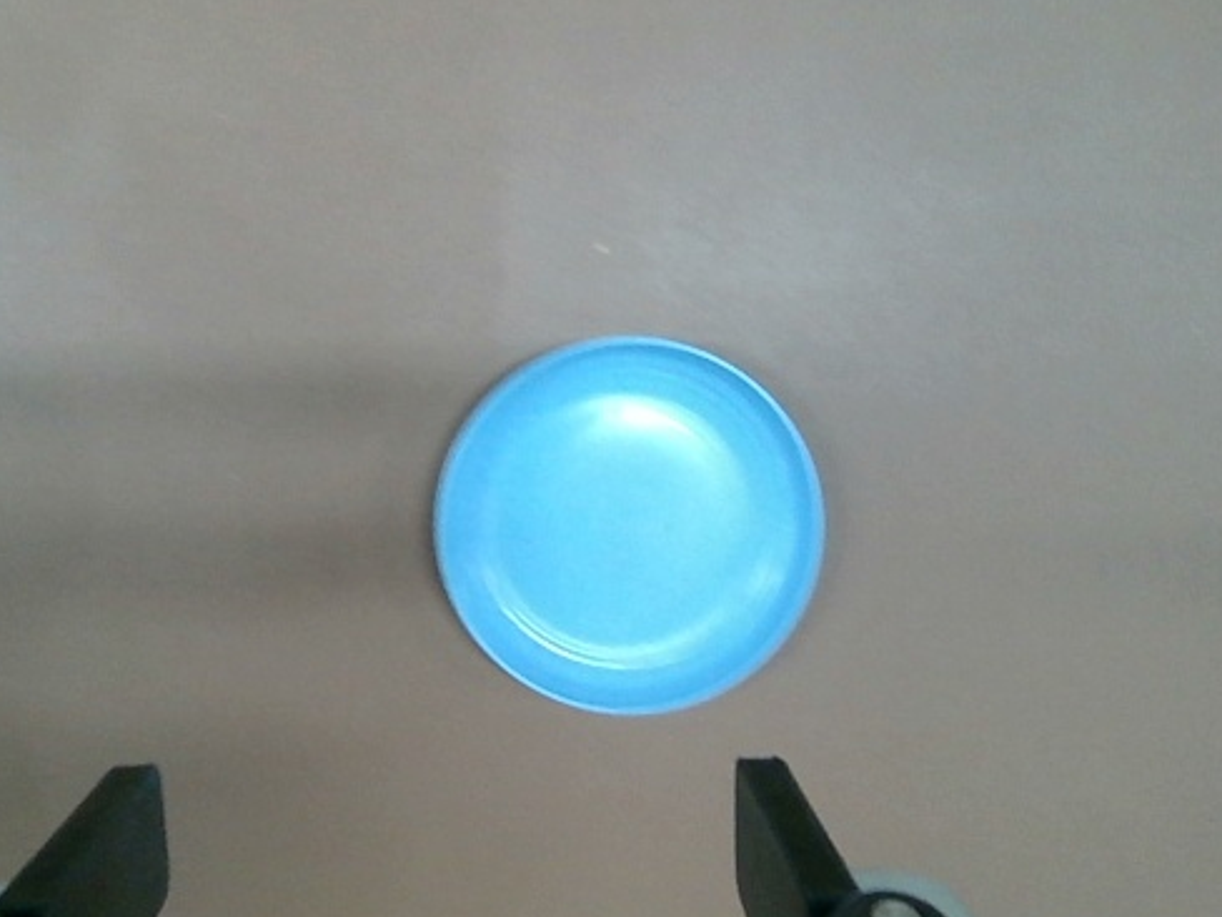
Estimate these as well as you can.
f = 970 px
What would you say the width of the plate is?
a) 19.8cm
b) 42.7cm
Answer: a) 19.8cm
